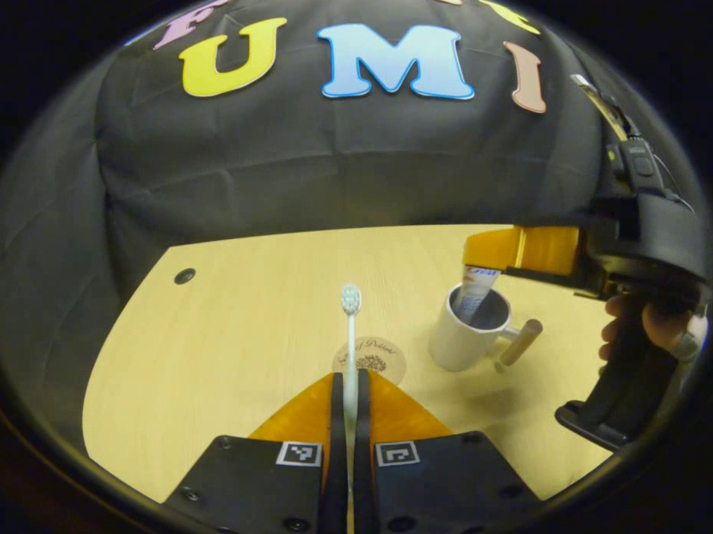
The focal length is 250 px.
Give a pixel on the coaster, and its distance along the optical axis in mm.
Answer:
(374, 358), 309 mm

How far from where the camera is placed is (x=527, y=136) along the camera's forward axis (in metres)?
0.499

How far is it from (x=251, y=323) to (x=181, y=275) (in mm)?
278

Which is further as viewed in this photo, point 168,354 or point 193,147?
point 193,147

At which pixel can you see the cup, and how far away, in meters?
[461,340], 0.243 meters

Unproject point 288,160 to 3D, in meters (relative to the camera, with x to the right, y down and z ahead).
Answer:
(-0.178, -0.323, 0.578)

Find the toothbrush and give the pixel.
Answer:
(350, 329)

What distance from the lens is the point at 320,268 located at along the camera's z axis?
473mm

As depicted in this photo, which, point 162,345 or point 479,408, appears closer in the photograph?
point 479,408

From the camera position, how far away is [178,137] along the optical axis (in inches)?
18.70

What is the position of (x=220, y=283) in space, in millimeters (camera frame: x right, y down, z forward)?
(-277, 36, 447)

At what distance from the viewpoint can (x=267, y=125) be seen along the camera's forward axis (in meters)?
0.511

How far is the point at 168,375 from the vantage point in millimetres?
265

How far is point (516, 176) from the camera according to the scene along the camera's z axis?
61.0cm

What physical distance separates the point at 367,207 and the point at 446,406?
0.584m

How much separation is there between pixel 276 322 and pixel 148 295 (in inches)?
14.22

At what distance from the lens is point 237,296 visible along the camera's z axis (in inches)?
16.26

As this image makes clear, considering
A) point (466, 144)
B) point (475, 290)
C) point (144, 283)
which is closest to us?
point (475, 290)

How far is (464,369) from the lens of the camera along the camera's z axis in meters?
0.280

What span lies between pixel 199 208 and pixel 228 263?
30.2 centimetres
